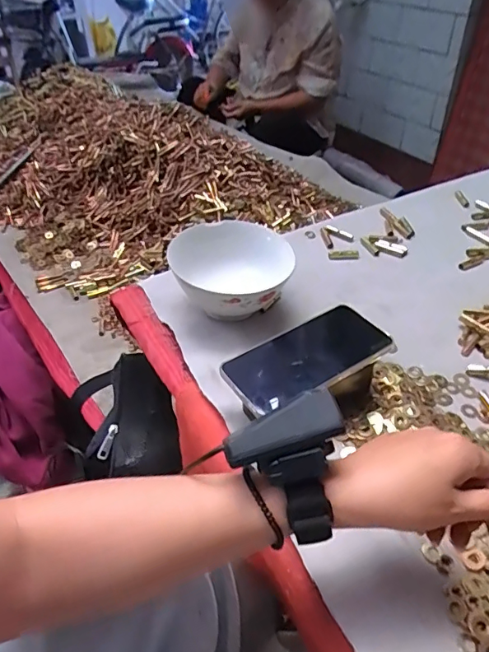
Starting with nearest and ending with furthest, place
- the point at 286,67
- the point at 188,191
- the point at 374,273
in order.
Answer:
the point at 374,273
the point at 188,191
the point at 286,67

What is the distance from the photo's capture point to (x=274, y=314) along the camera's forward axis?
0.615 m

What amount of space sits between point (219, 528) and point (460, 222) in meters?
0.673

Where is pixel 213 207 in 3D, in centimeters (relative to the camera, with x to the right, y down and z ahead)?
(-6.2, -23.9, 98.9)

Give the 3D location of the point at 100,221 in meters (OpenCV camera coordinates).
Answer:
(-0.336, -0.246, 1.151)

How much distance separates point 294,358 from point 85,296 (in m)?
0.619

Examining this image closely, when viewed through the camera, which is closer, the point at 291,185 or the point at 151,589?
the point at 151,589

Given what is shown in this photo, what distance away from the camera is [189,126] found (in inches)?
48.65

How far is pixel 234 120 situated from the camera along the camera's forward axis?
6.256ft

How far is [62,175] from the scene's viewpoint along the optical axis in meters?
1.188

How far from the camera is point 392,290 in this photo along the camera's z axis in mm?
649

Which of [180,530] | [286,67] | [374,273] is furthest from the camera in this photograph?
[286,67]

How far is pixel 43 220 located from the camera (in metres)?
1.161

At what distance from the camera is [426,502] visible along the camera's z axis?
0.289 metres

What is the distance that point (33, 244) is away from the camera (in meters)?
1.103

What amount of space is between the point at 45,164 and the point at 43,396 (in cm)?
62.6

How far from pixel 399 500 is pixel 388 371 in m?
0.255

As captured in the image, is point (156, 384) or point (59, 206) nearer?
point (156, 384)

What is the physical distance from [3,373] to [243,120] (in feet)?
4.616

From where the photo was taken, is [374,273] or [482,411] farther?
[374,273]

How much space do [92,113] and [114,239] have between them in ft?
1.700

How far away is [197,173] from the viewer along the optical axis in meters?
1.061

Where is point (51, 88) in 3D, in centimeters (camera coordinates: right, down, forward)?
(-56.9, -70.0, 145.1)
